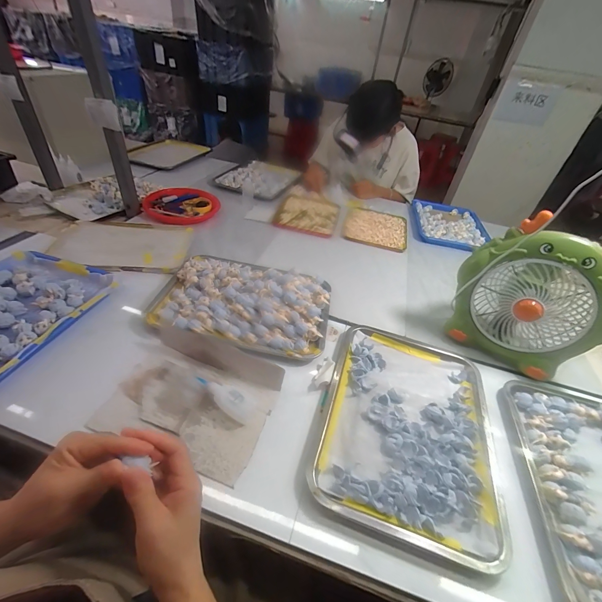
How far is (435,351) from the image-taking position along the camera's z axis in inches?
24.40

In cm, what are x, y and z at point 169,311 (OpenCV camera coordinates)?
(-25.6, 2.1, 59.2)

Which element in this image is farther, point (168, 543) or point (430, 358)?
point (430, 358)

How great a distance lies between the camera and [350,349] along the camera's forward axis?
1.952 feet

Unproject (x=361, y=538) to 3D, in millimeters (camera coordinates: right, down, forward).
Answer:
(75, 292, 374)

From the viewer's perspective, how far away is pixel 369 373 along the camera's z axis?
55.6 centimetres

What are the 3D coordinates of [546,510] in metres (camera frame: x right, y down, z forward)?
(0.327, 0.279, 0.405)

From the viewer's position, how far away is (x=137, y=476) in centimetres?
27.0

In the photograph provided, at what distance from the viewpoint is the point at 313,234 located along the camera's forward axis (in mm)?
965

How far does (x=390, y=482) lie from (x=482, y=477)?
13.8cm

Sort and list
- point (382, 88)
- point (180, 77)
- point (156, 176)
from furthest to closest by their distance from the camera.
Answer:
point (180, 77), point (156, 176), point (382, 88)

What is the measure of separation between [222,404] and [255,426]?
0.198ft

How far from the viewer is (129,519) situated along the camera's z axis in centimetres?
44.0

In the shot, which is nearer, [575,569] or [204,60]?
[575,569]

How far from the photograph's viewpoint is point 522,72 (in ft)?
6.059

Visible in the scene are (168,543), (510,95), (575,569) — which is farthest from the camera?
(510,95)

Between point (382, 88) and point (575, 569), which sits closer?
point (575, 569)

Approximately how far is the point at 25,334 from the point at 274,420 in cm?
43.7

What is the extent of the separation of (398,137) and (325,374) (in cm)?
105.6

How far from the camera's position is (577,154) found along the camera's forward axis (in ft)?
6.559

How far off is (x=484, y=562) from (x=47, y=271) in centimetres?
86.4

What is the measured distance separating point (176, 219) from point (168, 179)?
0.435 m

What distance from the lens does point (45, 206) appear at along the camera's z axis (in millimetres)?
864
